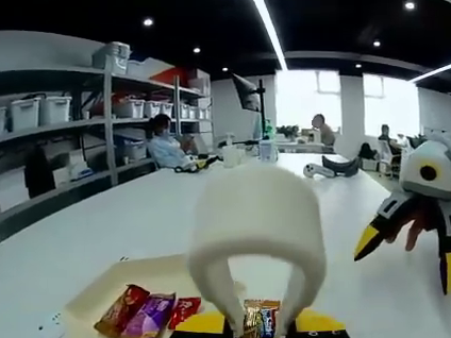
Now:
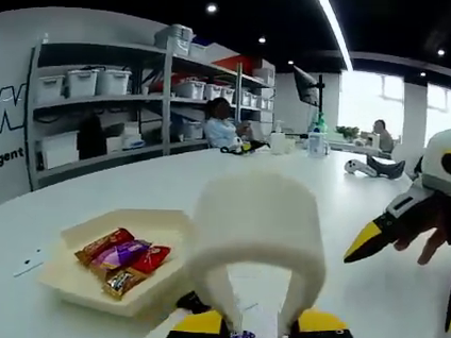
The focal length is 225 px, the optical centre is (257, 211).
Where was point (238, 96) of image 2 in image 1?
[177, 109]
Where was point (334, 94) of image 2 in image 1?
[270, 95]
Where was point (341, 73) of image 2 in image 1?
[276, 74]
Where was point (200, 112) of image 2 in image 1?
[141, 130]
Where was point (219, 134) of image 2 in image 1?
[164, 151]
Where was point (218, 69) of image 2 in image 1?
[156, 84]
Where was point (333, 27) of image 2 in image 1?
[269, 30]
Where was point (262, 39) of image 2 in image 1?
[196, 49]
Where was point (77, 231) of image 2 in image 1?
[83, 300]
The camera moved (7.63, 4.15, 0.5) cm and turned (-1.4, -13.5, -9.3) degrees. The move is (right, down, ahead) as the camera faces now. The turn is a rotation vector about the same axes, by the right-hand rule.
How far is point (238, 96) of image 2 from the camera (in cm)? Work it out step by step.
Same point in image 1: (177, 109)
Lens distortion: too large to triangulate
Depth by eye ~ 324.3 cm
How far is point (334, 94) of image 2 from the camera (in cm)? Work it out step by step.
Same point in image 1: (270, 95)
Lens distortion: too large to triangulate
Depth by eye ~ 487.0 cm
